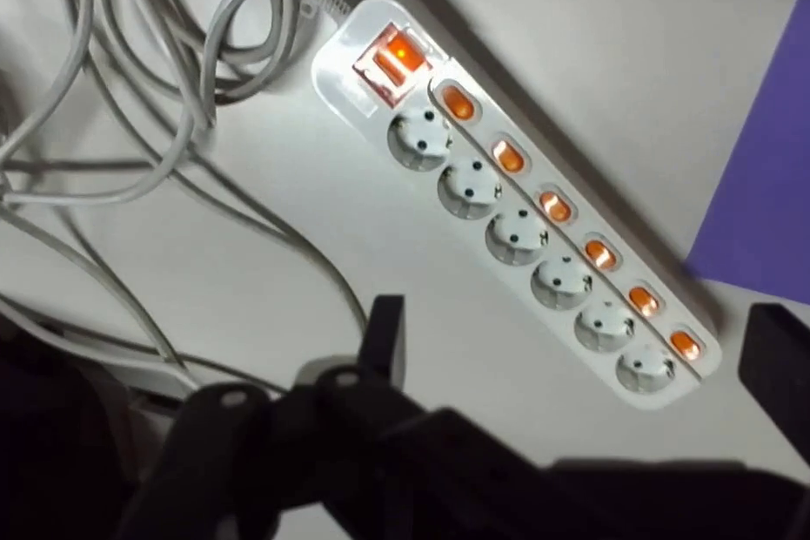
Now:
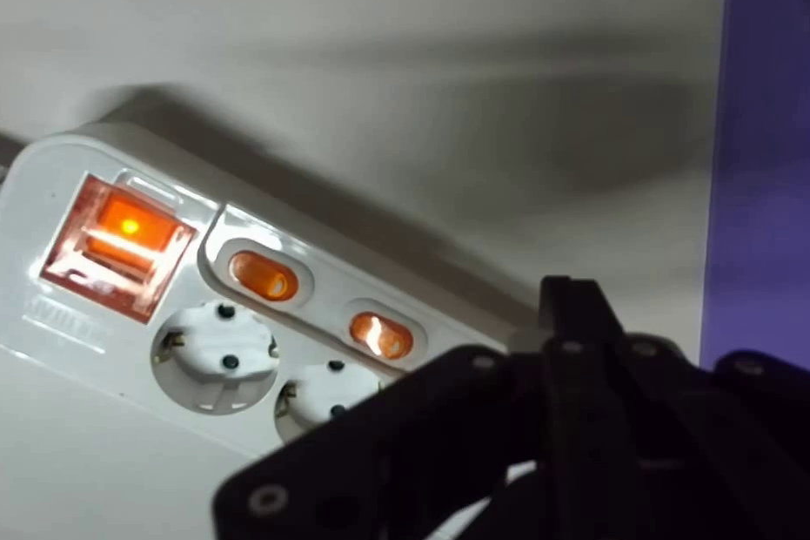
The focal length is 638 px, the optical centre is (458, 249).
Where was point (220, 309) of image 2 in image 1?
[426, 113]
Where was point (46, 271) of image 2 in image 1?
[355, 65]
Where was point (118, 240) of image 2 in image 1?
[393, 59]
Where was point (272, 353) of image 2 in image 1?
[448, 146]
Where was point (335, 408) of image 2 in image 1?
[467, 190]
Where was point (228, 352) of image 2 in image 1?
[422, 138]
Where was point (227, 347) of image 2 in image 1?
[423, 135]
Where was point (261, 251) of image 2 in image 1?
[460, 89]
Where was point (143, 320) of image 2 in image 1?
[392, 106]
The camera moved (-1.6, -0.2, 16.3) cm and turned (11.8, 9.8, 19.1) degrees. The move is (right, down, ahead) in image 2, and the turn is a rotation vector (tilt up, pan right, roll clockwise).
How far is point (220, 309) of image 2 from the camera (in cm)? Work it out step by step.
In image 1: (426, 113)
Lens distortion: small
Corrected for the turn = (426, 113) rotated by (-11.8, -9.8, -19.1) degrees = (296, 279)
Disparity in x = 296 - 220 = 76 px
Pixels from centre = 296 - 458 = -162 px
Depth = (focal length * move right - pixels from centre * move ahead) / disparity = (638 * (-1.6) - (-162) * 16.3) / 76 = (-1020.8 - (-2640.6)) / 76 = 1619.8 / 76 = 21.3 cm
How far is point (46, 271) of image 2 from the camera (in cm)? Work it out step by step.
In image 1: (355, 65)
Lens distortion: small
Corrected for the turn = (355, 65) rotated by (-11.8, -9.8, -19.1) degrees = (211, 256)
Disparity in x = 211 - 46 = 165 px
Pixels from centre = 211 - 458 = -247 px
Depth = (focal length * move right - pixels from centre * move ahead) / disparity = (638 * (-1.6) - (-247) * 16.3) / 165 = (-1020.8 - (-4026.1)) / 165 = 3005.3 / 165 = 18.2 cm
